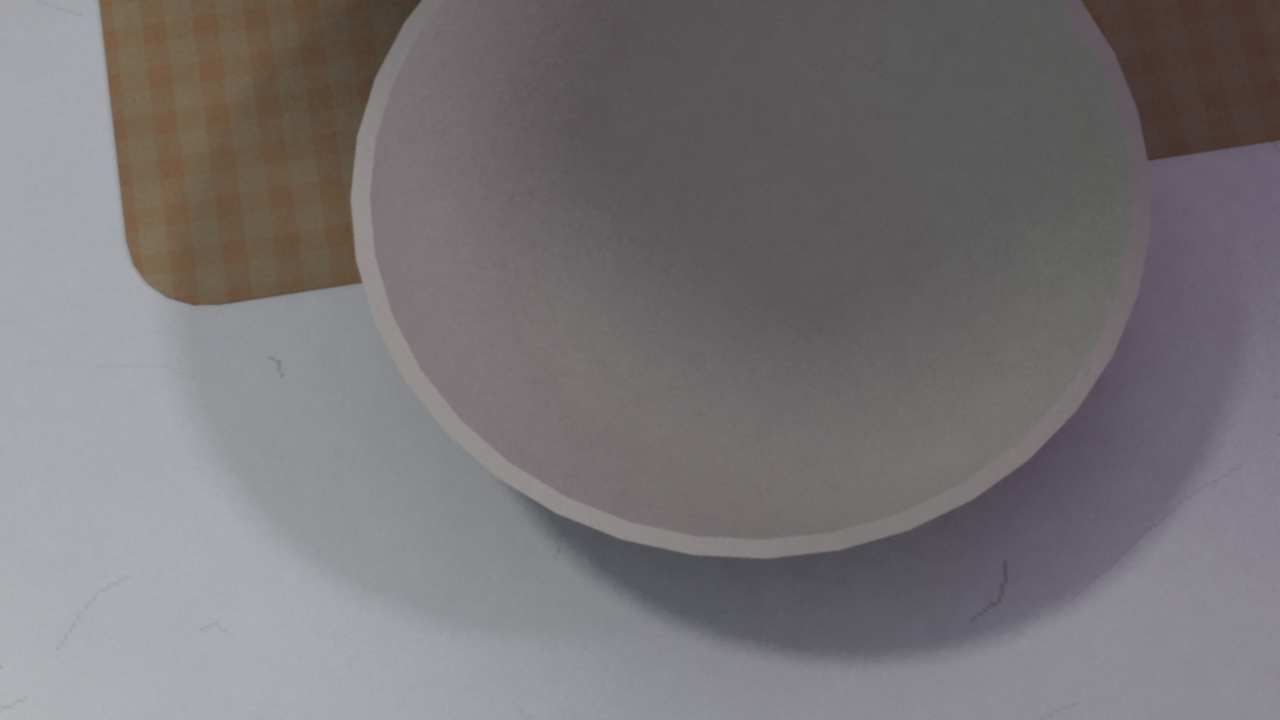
### how far away is the bowl at (751,252) from the spot at pixel (835,632)
Answer in a sentence.
The spot at pixel (835,632) and the bowl at (751,252) sit about 66 mm from each other.

### distance the spot at pixel (528,86) and the spot at pixel (975,282)
Answer in a sentence.
The distance from the spot at pixel (528,86) to the spot at pixel (975,282) is 80 mm.

### distance the spot at pixel (1172,42) and the spot at pixel (243,704)
Answer in a sentence.
The straight-line distance between the spot at pixel (1172,42) and the spot at pixel (243,704) is 192 mm.

### How far is the spot at pixel (860,282) away from the spot at pixel (640,241)? Answer in a sentence.
The spot at pixel (640,241) lies at a distance from the spot at pixel (860,282) of about 37 mm.

### Camera-to-spot at pixel (835,632) range? Answer in a sentence.
The spot at pixel (835,632) lies at roughly 546 mm from the camera.

### What depth does the camera see the bowl at (751,252) at? Answer in a sentence.
The distance from the camera to the bowl at (751,252) is 569 mm.

### What is the depth value of the spot at pixel (243,704)? Answer in a sentence.
Seen from the camera, the spot at pixel (243,704) lies at a depth of 543 mm.

